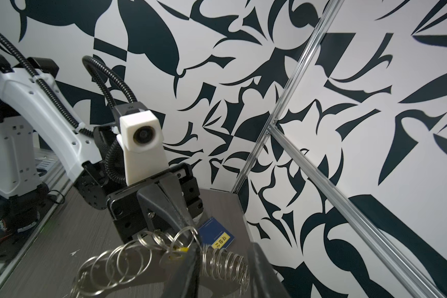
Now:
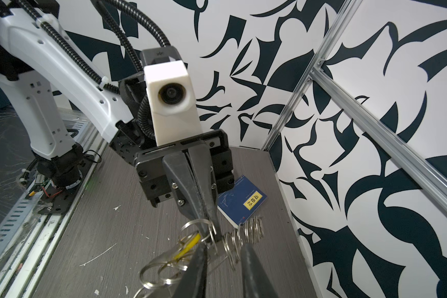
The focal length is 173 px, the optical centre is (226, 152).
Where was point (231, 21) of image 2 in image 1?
[203, 86]
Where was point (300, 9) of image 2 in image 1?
[256, 83]
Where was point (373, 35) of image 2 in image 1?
[307, 106]
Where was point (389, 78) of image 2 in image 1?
[319, 137]
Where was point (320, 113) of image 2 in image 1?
[277, 160]
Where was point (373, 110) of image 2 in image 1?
[312, 160]
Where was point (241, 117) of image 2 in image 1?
[211, 162]
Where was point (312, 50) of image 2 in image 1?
[267, 112]
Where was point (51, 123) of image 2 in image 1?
[25, 161]
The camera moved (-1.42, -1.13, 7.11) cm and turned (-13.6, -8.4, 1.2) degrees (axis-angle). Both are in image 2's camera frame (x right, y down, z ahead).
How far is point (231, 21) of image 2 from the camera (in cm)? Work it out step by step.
Same point in image 1: (203, 86)
Lens distortion: small, but non-square pixels can throw off triangulation
Depth by eye ≈ 56.3 cm
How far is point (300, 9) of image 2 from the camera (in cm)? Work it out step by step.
Same point in image 1: (256, 83)
Lens distortion: small, but non-square pixels can throw off triangulation
Depth by eye ≈ 56.0 cm
